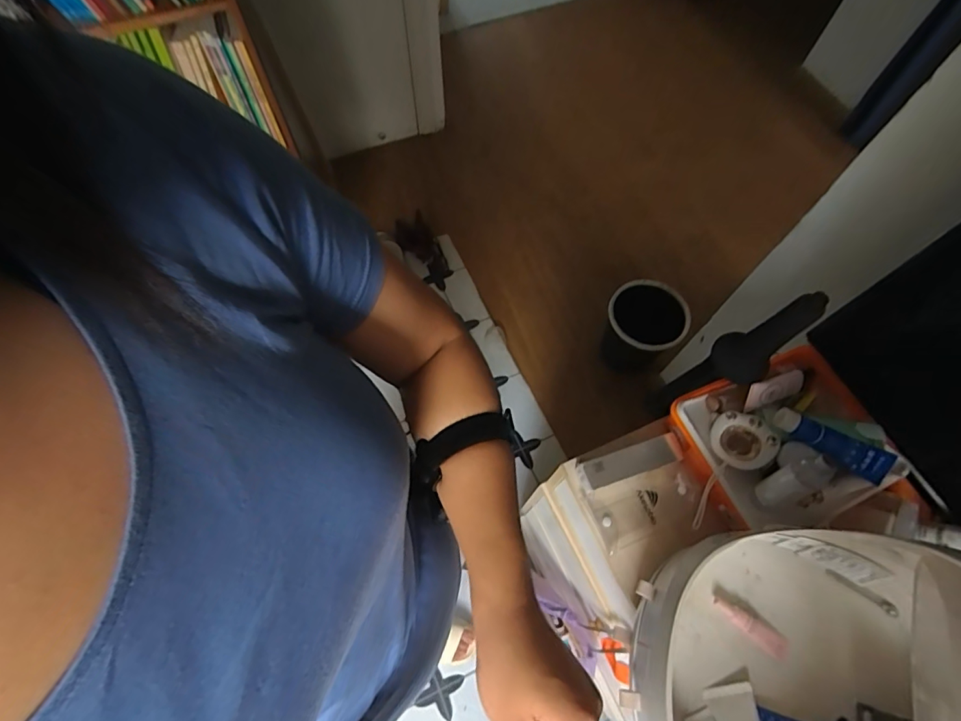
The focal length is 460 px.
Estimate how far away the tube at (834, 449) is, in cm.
59.1
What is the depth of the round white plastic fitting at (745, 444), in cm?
60.8
